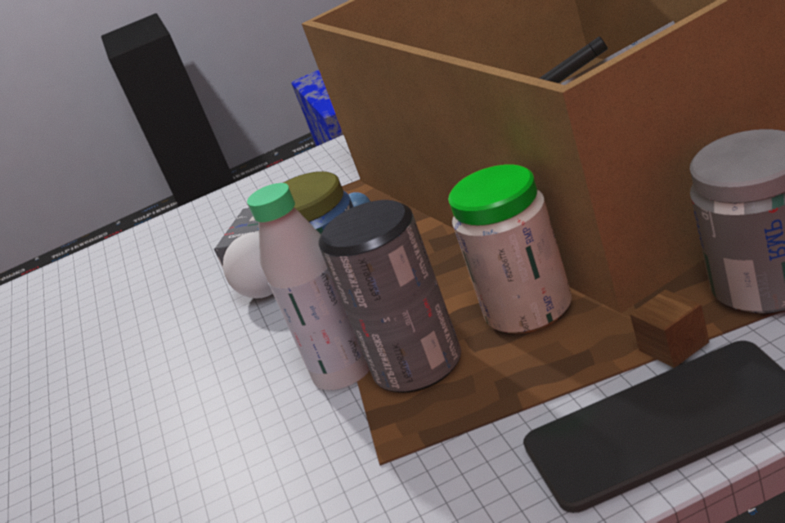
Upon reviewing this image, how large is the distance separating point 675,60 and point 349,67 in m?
0.34

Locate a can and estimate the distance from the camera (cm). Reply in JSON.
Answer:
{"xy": [391, 295], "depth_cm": 70.1}

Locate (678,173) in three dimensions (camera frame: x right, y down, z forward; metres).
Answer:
(0.195, -0.060, 0.732)

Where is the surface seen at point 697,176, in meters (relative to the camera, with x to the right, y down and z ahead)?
(0.190, -0.053, 0.672)

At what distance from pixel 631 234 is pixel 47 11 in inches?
117.25

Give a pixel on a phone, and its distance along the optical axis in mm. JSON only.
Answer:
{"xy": [658, 426], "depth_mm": 627}

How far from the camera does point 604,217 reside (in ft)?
2.33

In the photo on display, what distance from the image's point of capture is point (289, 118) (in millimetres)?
3727

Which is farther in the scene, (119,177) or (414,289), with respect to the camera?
(119,177)

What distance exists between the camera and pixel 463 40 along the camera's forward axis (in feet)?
3.53

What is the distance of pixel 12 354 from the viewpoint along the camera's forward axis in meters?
1.00

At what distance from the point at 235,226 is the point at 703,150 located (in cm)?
46.4

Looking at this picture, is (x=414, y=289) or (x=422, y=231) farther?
(x=422, y=231)

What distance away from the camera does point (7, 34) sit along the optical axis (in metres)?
3.32

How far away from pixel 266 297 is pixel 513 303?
27.3cm

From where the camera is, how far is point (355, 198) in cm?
97.9

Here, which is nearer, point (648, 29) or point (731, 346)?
point (731, 346)

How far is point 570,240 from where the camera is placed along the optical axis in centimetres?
75.5

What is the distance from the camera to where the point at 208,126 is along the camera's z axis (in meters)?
3.12
